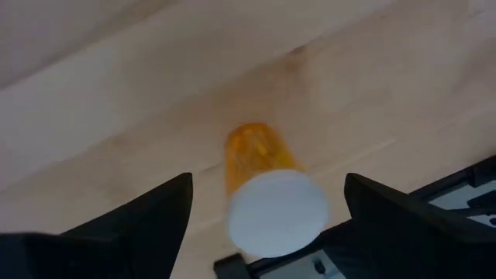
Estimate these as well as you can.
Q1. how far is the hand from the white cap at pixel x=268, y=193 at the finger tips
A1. It measures 0.7 centimeters.

